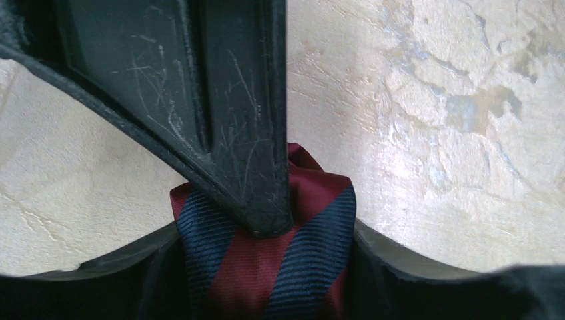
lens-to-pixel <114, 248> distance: 15 cm.
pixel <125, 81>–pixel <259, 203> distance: 5 cm.
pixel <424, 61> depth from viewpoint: 18 cm.
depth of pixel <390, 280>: 7 cm.
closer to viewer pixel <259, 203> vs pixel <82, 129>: Pixel <259, 203>.
